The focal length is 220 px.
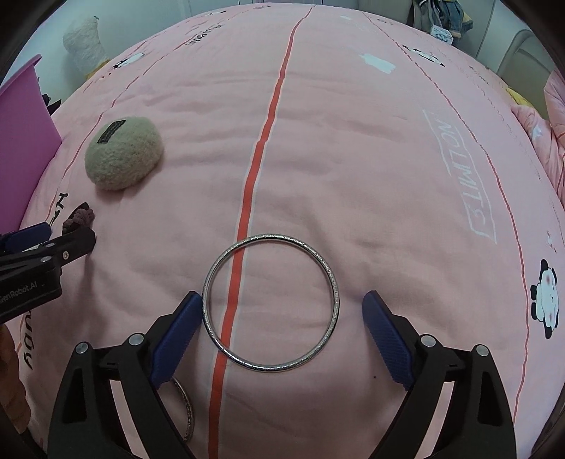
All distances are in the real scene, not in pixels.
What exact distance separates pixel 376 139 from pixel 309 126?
5.5 cm

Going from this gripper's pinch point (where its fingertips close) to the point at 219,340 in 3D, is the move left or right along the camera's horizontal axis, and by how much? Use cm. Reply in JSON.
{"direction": "left", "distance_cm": 3.3}

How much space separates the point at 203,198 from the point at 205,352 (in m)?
0.090

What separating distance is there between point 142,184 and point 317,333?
15.5 cm

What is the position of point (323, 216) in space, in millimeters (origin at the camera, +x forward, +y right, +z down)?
(121, 23, -14)

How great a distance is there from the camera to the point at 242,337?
0.098 metres

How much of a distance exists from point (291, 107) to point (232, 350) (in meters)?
0.186

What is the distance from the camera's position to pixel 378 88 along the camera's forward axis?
18.8 cm

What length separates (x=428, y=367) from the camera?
0.172ft

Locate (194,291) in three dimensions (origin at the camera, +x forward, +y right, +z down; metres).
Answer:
(0.104, -0.046, 0.026)

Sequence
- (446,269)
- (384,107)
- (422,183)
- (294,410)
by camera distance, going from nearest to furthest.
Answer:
(294,410), (446,269), (422,183), (384,107)

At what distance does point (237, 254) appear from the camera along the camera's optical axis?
0.114 m

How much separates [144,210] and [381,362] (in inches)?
6.66

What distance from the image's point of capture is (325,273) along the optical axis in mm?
109

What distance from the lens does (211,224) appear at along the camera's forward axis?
4.76 inches

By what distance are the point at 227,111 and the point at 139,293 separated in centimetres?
16.2

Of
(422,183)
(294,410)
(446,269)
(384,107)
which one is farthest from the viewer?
(384,107)

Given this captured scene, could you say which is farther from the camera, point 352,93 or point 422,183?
point 352,93

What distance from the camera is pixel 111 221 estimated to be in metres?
0.122

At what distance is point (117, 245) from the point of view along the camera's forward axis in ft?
0.379

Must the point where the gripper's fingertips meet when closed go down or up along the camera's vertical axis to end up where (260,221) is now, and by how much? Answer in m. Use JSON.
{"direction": "up", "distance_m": 0.047}

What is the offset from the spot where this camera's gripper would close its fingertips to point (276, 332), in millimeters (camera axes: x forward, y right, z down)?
(-31, -5, 7)

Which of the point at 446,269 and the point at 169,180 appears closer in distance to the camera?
the point at 446,269

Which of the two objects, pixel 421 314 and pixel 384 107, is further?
pixel 384 107

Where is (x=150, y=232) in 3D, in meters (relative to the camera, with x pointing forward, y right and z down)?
(0.119, -0.084, -0.006)

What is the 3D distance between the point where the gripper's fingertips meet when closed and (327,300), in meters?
0.033

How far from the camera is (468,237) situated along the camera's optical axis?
115 mm
